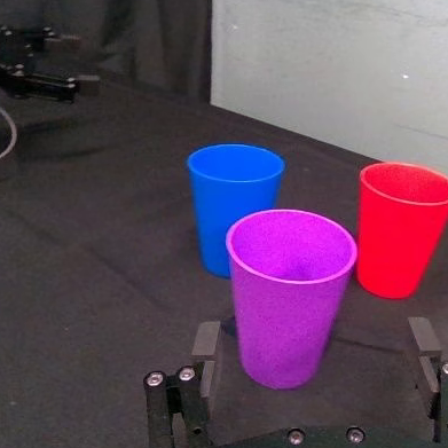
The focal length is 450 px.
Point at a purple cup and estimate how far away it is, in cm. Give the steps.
Pixel: (292, 257)
Edge pixels: (287, 210), (308, 380)
Apparent size = sqrt((308 - 287)^2 + (380 - 210)^2) = 171 px
True size: about 9.4 cm
Depth = focal length * true size / apparent size = 450 * 9.4 / 171 = 24.7 cm
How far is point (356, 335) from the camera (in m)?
0.283
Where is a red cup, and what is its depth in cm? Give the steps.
Pixel: (388, 245)
Edge pixels: (406, 295), (410, 163)
Apparent size = sqrt((410 - 406)^2 + (295 - 163)^2) = 132 px
True size: about 9.4 cm
Depth = focal length * true size / apparent size = 450 * 9.4 / 132 = 32.0 cm
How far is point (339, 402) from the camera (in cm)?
23.8
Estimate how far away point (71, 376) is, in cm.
23.7
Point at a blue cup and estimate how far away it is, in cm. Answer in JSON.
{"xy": [249, 169], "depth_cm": 33.6}
